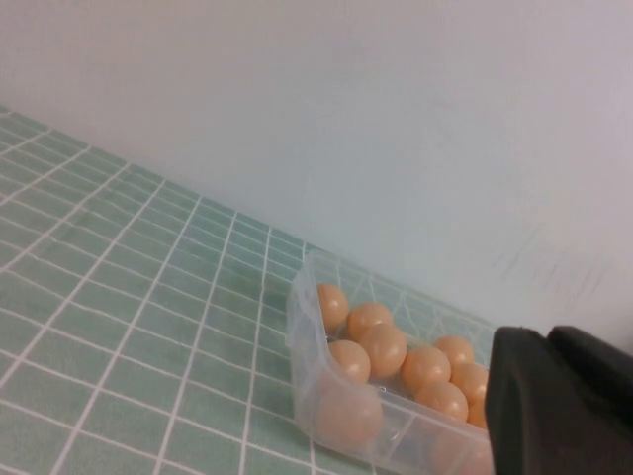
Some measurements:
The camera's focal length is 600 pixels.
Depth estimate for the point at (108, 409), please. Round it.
The camera is 14 in from the point at (108, 409).
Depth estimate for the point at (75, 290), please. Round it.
The camera is 18 in from the point at (75, 290).
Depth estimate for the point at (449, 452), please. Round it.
The camera is 16 in from the point at (449, 452).
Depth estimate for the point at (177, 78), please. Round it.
The camera is 28 in from the point at (177, 78).
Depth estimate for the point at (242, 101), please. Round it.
The camera is 29 in from the point at (242, 101).
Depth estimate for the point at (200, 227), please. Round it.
The camera is 26 in from the point at (200, 227).
